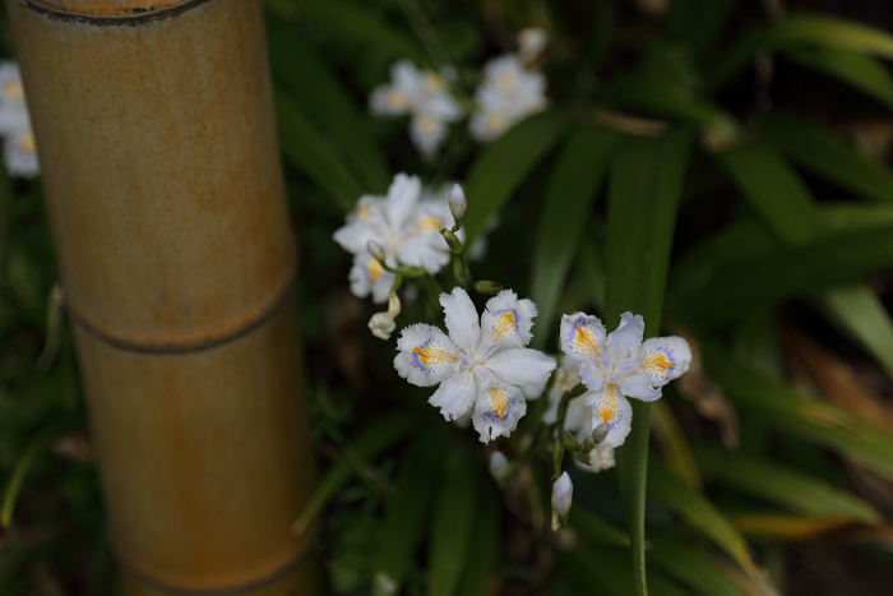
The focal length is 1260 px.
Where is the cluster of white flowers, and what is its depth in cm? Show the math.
Location: (490, 96)
Edge pixels: (374, 114), (545, 78)
Size in pixels = sqrt((545 - 374)^2 + (114 - 78)^2) = 175 px
Physical size ≈ 9.2 cm
Depth = focal length * physical size / size in pixels = 1260 * 9.2 / 175 = 66.2 cm
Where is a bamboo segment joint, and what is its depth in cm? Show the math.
Location: (198, 343)
Edge pixels: (88, 333), (290, 295)
Size in pixels = sqrt((290 - 88)^2 + (333 - 295)^2) = 206 px
Physical size ≈ 7.5 cm
Depth = focal length * physical size / size in pixels = 1260 * 7.5 / 206 = 45.9 cm
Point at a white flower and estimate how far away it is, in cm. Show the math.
Location: (476, 360)
Edge pixels: (402, 332), (544, 382)
Size in pixels = sqrt((544 - 402)^2 + (382 - 332)^2) = 151 px
Physical size ≈ 4.9 cm
Depth = focal length * physical size / size in pixels = 1260 * 4.9 / 151 = 40.9 cm
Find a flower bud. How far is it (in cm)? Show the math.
Location: (561, 500)
Edge pixels: (555, 530), (565, 472)
Size in pixels = sqrt((565 - 555)^2 + (530 - 472)^2) = 59 px
Physical size ≈ 1.9 cm
Depth = focal length * physical size / size in pixels = 1260 * 1.9 / 59 = 40.6 cm
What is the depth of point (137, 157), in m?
0.403
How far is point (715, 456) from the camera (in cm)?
63.5
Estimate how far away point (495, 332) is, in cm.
40.9
